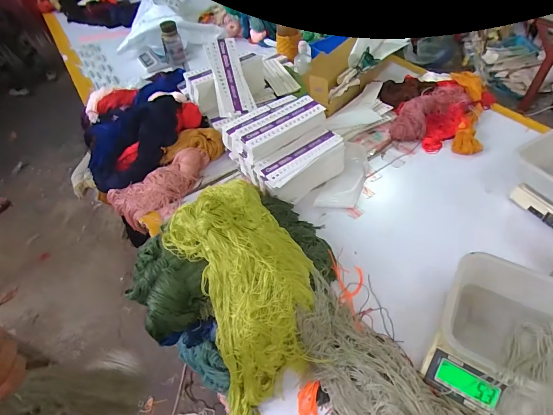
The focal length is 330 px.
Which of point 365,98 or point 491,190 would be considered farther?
point 365,98

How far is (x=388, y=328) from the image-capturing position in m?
0.681

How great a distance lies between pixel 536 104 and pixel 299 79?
185.9 cm

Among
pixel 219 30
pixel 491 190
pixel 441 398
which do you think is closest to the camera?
pixel 441 398

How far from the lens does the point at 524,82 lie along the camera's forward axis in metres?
2.139

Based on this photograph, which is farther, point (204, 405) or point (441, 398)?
point (204, 405)

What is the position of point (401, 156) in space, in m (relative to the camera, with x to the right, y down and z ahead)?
(0.383, -0.157, 1.014)

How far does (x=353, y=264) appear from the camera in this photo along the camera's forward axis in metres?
0.782

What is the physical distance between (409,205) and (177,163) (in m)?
0.653

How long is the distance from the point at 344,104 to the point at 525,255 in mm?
680

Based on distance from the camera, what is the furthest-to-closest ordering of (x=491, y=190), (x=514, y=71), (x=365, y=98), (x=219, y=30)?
1. (x=514, y=71)
2. (x=219, y=30)
3. (x=365, y=98)
4. (x=491, y=190)

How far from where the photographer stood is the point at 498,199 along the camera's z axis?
870mm

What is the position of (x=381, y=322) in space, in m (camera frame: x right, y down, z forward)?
(0.220, 0.242, 0.690)

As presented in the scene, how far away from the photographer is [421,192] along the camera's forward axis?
2.958ft

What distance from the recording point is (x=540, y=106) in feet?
7.013

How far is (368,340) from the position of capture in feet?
2.119

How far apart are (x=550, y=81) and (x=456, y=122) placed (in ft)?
5.854

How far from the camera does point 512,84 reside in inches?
84.58

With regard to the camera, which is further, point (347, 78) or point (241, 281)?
point (347, 78)

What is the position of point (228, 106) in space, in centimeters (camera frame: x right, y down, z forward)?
(-14.1, -30.0, 97.7)

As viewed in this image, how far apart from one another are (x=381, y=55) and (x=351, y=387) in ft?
3.610

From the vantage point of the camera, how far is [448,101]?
3.501 ft

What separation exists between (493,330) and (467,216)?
0.333 m
